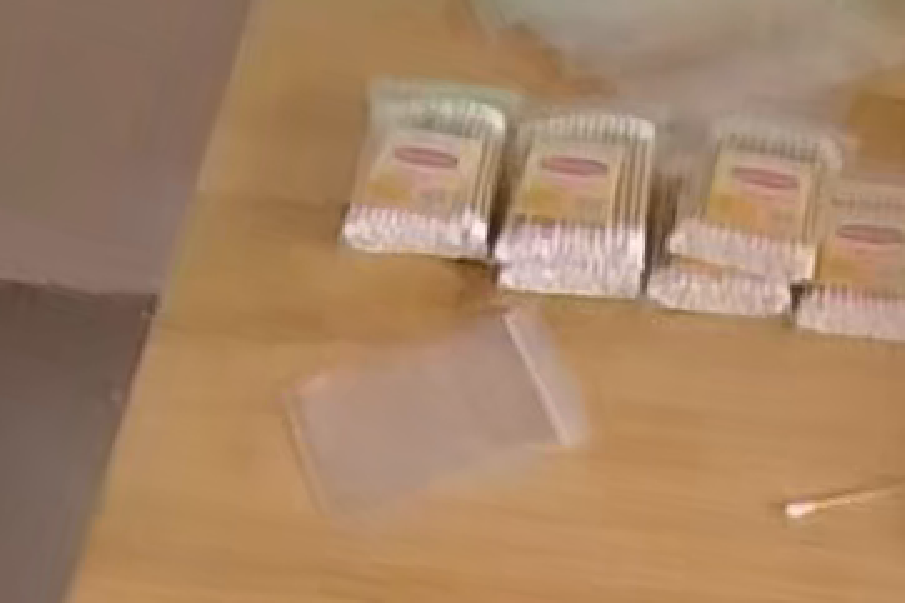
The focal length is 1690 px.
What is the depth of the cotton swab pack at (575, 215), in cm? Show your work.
Edge pixels: (574, 109), (574, 296)
Actual size ≈ 7.8 cm
Size in pixels = 296 - 109 = 187 px
Depth = focal length · actual size / size in pixels = 1690 · 7.8 / 187 = 70.5 cm
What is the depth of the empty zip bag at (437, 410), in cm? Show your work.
Edge pixels: (300, 460), (567, 367)
Actual size ≈ 10.9 cm
Size in pixels = √((567 - 300)² + (460 - 367)²) = 283 px
Depth = focal length · actual size / size in pixels = 1690 · 10.9 / 283 = 65.1 cm
